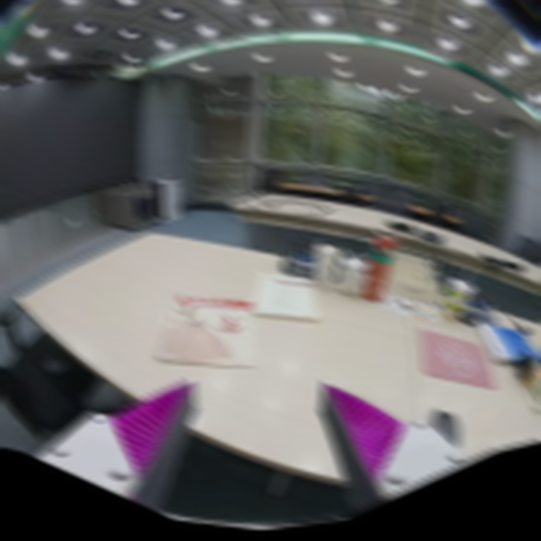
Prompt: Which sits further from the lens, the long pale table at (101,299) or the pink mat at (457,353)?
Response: the long pale table

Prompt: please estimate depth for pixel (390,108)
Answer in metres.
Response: approximately 4.170 m

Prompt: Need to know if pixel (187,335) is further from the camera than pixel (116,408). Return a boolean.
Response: false

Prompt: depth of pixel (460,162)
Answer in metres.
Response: approximately 4.059 m

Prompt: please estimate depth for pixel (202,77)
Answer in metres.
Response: approximately 4.320 m

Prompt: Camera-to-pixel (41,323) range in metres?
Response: approximately 0.590 m

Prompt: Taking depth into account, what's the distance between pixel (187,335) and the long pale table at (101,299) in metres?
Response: approximately 0.375 m

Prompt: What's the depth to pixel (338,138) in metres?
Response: approximately 4.690 m

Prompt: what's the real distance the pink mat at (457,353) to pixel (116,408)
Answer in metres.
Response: approximately 1.475 m

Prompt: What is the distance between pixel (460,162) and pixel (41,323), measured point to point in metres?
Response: approximately 6.318 m

